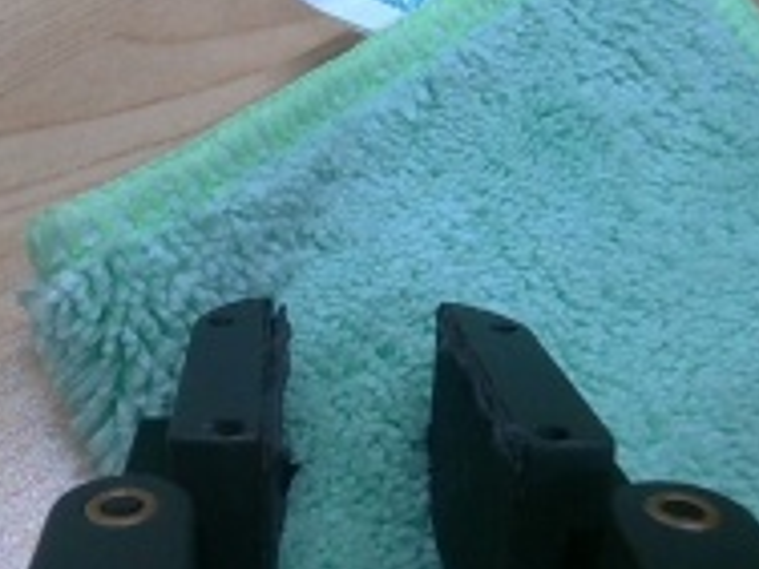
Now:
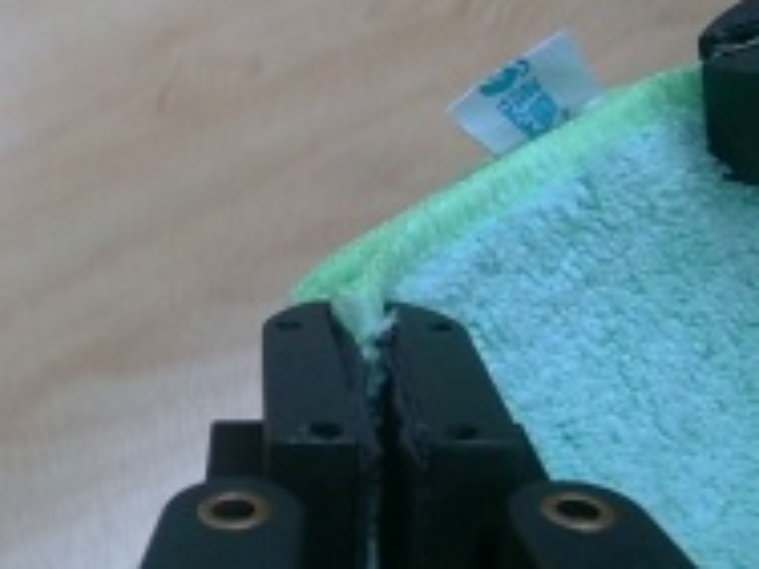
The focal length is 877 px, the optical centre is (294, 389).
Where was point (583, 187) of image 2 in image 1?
moved
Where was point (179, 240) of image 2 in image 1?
out of view
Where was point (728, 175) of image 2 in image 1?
moved
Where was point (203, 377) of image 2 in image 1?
[98, 140]
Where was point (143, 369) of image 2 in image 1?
[13, 129]
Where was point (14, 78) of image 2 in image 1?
out of view
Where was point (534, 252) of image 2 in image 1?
moved
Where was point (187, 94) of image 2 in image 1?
out of view
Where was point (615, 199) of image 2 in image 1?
moved
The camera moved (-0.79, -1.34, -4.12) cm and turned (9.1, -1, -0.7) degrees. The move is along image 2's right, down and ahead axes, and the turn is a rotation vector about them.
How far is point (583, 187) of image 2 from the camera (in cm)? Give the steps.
Same point in image 1: it moved, so can't triangulate
Depth ≈ 12.0 cm
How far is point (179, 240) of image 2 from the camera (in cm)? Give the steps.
Same point in image 1: out of view, so can't triangulate
Depth ≈ 18.7 cm
